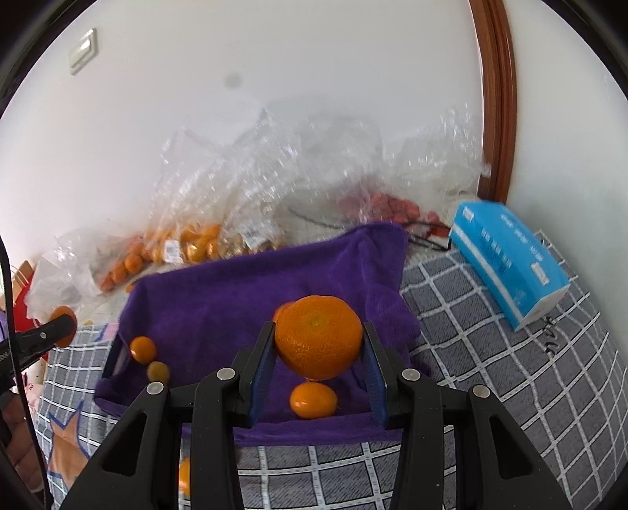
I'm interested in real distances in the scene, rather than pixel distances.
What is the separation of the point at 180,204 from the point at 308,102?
0.267 metres

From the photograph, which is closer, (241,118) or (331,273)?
(331,273)

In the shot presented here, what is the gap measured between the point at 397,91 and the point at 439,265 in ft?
1.005

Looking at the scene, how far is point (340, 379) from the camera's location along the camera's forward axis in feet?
0.616

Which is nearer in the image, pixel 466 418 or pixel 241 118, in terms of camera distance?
pixel 466 418

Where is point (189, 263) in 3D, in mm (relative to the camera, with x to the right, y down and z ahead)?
(-205, -6, 345)

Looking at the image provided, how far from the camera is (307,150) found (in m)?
0.232

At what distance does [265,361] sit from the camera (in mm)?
85

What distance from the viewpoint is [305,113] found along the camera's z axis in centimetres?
33.9

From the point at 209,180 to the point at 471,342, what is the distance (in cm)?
40.6

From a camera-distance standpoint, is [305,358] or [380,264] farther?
[380,264]

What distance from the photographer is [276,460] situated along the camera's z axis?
0.148 meters

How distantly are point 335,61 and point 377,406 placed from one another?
43.4 cm

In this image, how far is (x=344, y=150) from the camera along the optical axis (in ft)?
0.755

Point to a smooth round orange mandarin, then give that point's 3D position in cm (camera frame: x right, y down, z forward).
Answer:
[318, 337], at (0.0, 2.8, 9.4)

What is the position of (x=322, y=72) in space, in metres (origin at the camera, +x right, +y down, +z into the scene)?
(0.006, -0.312, 0.295)

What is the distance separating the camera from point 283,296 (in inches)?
10.70

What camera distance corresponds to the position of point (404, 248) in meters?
0.282
